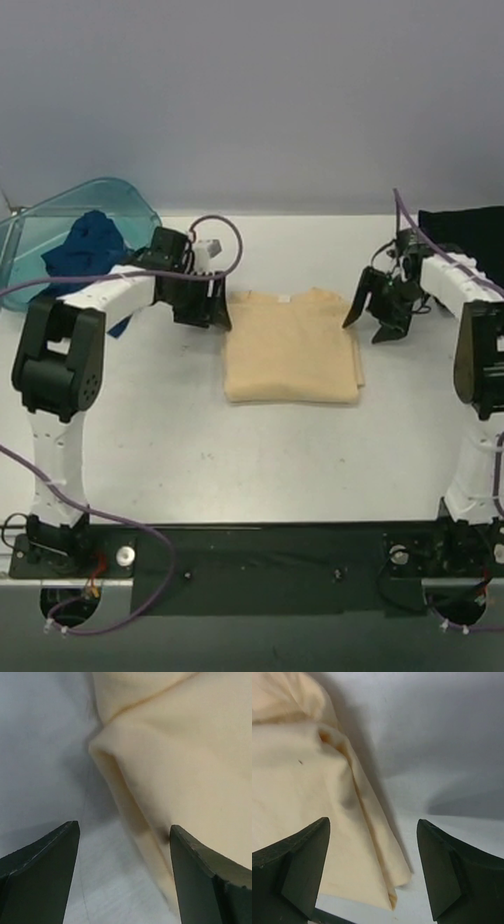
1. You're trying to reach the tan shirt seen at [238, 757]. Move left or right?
Right.
